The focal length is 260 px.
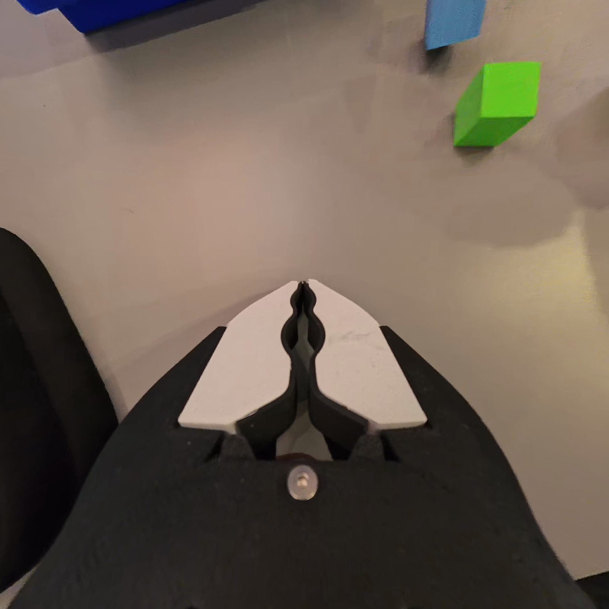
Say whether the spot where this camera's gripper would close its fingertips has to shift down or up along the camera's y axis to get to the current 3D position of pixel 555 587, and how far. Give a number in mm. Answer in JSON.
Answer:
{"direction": "down", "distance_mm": 55}

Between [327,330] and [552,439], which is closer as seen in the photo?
[327,330]

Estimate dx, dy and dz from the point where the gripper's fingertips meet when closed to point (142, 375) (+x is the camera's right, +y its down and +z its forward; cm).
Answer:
(-9.2, 5.1, 0.3)

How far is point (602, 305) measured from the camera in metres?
0.141

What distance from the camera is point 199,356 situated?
0.082m

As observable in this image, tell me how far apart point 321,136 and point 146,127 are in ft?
0.349

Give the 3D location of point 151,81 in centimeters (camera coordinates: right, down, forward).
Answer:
(-9.4, -13.7, 15.7)

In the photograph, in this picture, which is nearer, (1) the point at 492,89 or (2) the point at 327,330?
(2) the point at 327,330

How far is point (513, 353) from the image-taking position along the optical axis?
0.141 metres

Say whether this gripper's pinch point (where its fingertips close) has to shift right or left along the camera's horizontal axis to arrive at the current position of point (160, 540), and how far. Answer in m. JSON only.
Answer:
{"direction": "left", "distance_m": 0.024}

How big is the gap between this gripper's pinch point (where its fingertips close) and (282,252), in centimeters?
2.4

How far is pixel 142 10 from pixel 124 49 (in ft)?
0.078

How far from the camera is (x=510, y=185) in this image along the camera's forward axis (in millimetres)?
147

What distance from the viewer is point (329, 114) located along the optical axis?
153mm

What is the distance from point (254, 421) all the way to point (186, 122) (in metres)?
0.176

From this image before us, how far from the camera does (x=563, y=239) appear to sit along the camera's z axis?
14.5cm

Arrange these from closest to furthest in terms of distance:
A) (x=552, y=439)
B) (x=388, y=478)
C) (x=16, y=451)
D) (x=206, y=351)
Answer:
(x=388, y=478), (x=206, y=351), (x=16, y=451), (x=552, y=439)

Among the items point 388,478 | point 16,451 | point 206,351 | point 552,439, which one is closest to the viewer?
point 388,478

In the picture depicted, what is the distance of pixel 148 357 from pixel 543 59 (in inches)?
11.41

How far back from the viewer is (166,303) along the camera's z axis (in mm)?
148

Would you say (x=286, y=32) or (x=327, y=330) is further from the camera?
(x=286, y=32)

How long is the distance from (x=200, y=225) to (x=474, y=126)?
155 millimetres

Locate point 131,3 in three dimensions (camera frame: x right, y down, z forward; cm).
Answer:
(-10.0, -17.4, 14.8)

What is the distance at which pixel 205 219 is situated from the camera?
15.1cm

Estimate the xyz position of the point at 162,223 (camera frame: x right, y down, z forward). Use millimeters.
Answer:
(-84, -48, 151)

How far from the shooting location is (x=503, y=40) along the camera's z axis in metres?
0.153

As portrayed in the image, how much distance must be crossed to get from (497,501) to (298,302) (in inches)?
3.48
